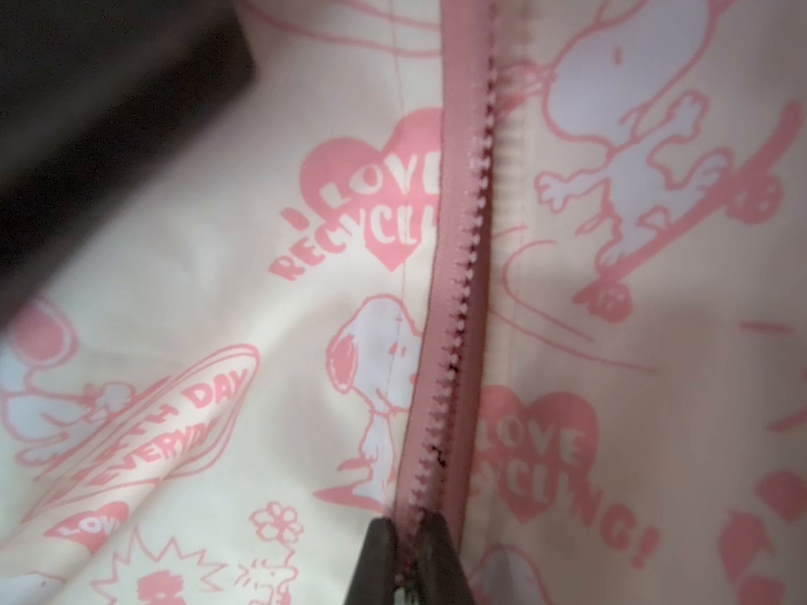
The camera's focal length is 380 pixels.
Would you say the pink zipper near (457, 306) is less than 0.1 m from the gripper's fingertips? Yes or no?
yes
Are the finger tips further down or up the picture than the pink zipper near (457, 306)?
down
